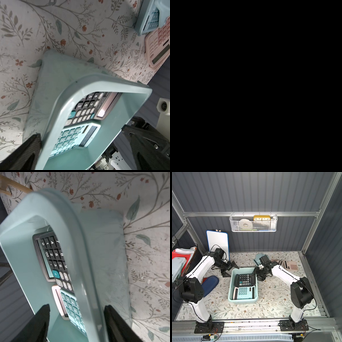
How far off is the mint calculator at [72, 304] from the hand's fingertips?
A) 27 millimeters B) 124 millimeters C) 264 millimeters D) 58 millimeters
B) 124 millimeters
